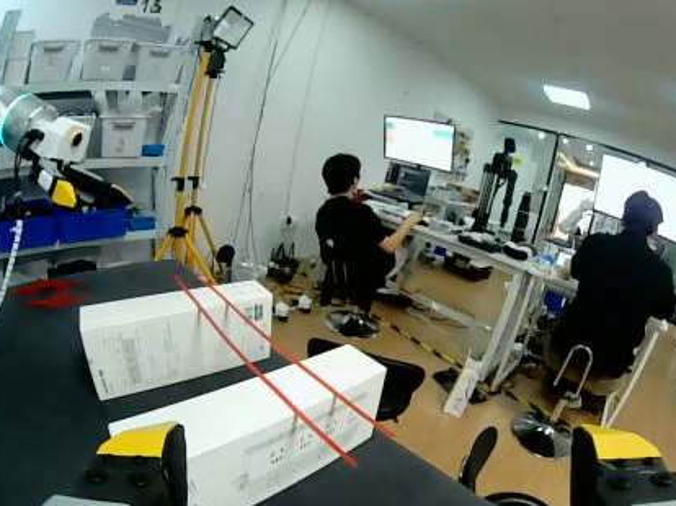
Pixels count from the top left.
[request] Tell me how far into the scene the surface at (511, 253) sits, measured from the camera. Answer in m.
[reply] Roughly 1.624 m.
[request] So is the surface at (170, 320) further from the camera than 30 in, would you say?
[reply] No.
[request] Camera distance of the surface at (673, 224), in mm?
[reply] Roughly 1145 mm.
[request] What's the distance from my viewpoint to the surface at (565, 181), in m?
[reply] Roughly 4.731 m.
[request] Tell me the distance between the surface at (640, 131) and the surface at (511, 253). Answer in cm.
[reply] Roughly 400.5 cm.
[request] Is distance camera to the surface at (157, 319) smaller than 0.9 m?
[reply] Yes.
